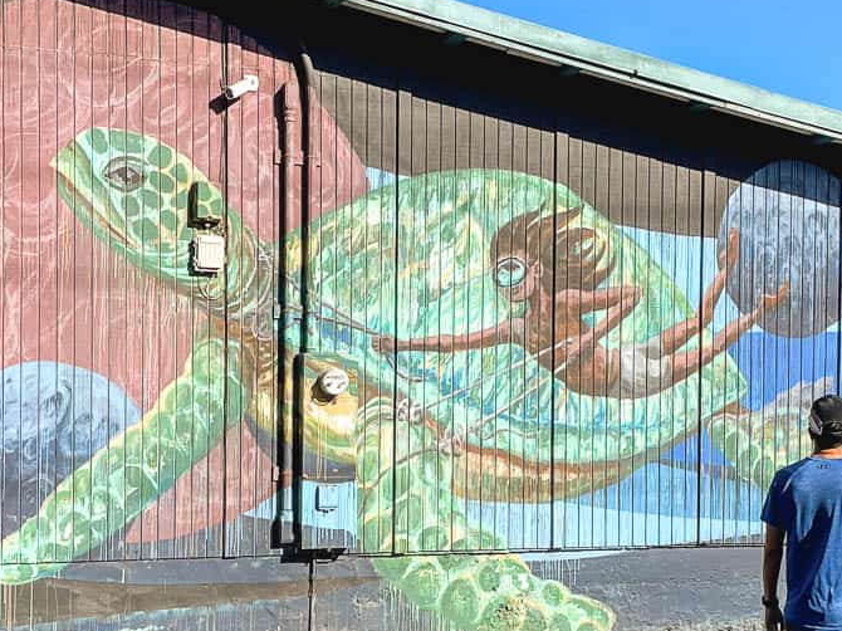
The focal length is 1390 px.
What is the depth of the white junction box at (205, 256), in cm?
1029.7
